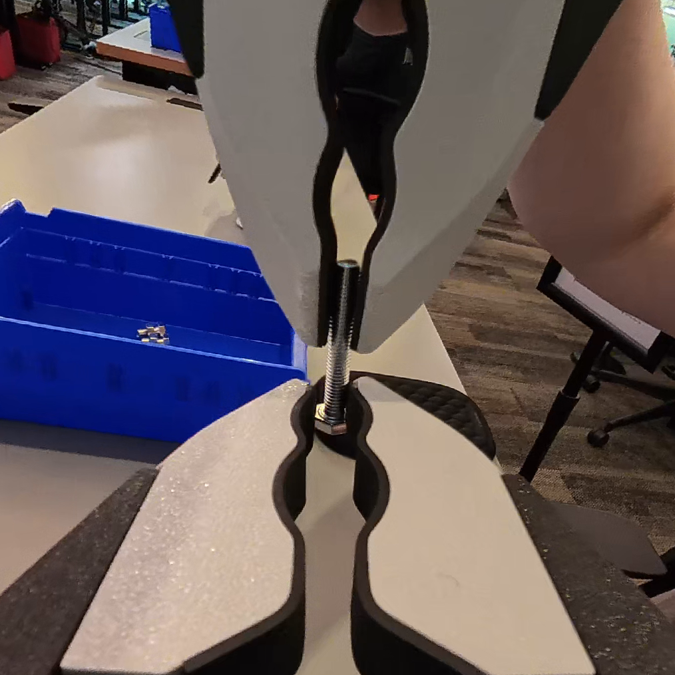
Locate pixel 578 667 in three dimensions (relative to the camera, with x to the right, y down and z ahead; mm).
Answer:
(29, 40, 59)

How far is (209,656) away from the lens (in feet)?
0.195

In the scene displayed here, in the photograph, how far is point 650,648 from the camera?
0.062m

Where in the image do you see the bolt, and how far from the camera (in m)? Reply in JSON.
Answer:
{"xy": [337, 333], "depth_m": 0.123}

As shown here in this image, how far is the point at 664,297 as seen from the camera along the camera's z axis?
0.350 metres

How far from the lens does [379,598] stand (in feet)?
0.223

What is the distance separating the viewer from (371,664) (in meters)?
0.068

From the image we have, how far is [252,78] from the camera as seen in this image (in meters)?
0.106

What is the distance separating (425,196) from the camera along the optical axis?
107 millimetres

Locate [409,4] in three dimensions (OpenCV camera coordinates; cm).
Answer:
(1.3, -5.9, 10.9)

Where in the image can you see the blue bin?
[85, 333]

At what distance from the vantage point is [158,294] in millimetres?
580
